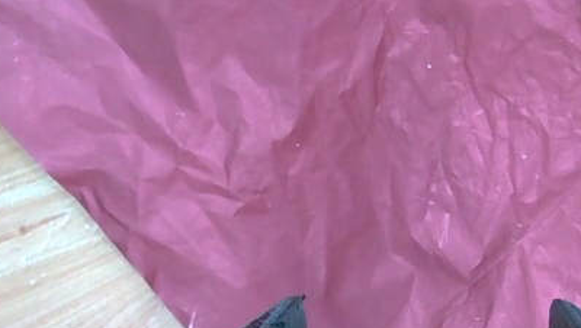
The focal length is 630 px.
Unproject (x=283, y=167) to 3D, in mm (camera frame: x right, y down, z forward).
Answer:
(-2, 2, 325)

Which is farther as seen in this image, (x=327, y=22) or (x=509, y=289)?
(x=327, y=22)

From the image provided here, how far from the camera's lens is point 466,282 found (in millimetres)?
309

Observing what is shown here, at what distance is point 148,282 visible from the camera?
1.028 feet

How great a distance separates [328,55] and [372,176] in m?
0.07

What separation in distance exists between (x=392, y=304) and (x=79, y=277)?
148 mm

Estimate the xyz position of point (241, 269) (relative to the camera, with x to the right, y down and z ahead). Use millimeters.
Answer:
(-23, 52, 315)

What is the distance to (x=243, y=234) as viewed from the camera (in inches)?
12.55

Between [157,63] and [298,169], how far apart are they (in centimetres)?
8.2

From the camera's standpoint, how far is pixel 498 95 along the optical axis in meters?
0.33

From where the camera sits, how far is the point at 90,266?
31.8 cm

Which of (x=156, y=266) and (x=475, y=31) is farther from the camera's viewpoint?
(x=475, y=31)

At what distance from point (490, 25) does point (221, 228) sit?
0.587 feet

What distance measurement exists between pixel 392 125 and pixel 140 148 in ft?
0.40

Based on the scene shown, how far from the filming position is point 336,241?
31.6cm

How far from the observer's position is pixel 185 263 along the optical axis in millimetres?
316

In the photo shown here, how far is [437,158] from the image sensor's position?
323 mm

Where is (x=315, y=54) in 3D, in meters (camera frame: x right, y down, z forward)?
(0.014, -0.056, 0.334)

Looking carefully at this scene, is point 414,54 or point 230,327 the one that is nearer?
point 230,327

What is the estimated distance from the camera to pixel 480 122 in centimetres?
32.7

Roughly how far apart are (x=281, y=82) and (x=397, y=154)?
0.226 ft
